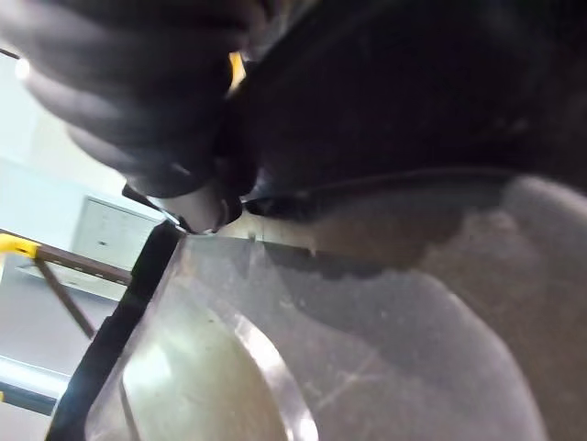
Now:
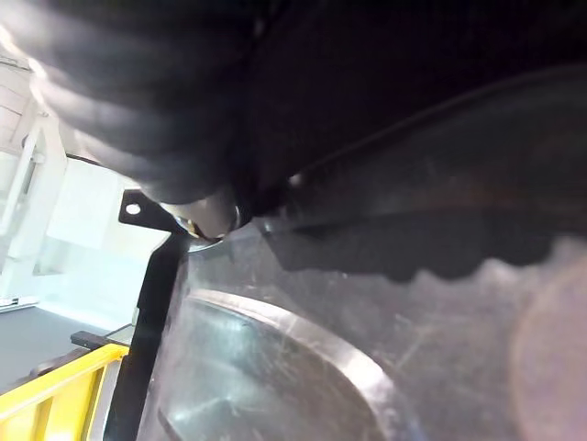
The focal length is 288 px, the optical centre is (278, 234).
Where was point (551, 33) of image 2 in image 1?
on the gripper
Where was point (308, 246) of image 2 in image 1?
moved
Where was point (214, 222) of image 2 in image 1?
moved
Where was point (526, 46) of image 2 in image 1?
on the gripper
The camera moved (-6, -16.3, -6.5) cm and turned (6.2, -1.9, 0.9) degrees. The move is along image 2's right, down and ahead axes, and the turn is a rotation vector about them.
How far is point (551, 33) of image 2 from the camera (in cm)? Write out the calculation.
Match in image 1: it moves with the camera, so can't triangulate
Depth ≈ 5.2 cm
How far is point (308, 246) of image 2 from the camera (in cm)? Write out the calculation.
Match in image 1: it moved, so can't triangulate
Depth ≈ 9.4 cm
